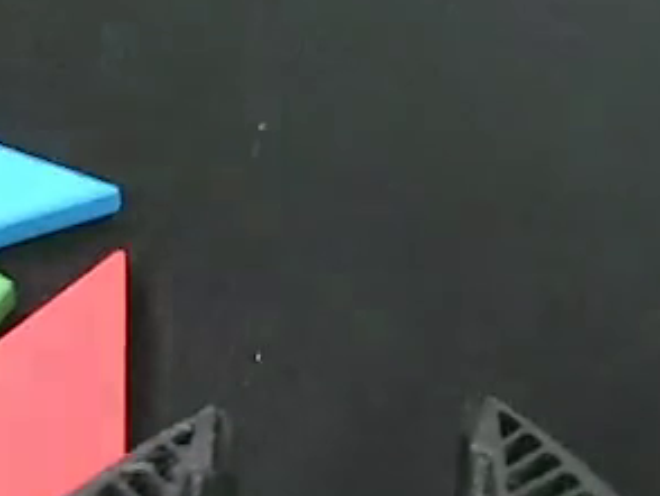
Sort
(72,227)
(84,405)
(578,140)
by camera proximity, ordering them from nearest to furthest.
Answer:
(84,405)
(72,227)
(578,140)

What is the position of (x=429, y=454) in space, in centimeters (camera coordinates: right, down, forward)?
(1.9, 4.0, 19.6)

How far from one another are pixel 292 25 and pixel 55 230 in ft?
0.261

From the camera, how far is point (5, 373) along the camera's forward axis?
186 millimetres

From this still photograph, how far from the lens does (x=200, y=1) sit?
249 mm

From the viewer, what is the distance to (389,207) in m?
0.225

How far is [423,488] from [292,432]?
0.088 feet

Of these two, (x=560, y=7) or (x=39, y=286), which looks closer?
(x=39, y=286)

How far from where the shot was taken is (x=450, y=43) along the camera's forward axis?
253 millimetres

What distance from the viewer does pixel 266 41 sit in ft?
0.803

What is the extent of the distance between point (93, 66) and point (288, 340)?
0.267 feet

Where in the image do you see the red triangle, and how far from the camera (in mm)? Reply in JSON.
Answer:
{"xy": [14, 409], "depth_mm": 183}

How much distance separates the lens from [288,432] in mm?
195

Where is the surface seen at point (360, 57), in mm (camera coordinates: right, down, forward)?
(7, -46, 246)

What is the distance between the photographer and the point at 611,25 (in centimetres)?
26.4

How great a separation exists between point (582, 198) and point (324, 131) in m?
0.061

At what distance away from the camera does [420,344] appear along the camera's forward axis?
0.685 feet

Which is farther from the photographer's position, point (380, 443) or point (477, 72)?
point (477, 72)
